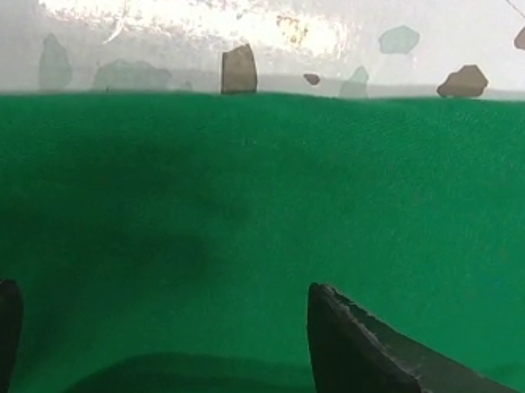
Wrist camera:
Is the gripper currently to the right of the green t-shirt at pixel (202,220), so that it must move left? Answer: Nope
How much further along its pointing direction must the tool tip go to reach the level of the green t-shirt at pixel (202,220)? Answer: Approximately 3.0 cm
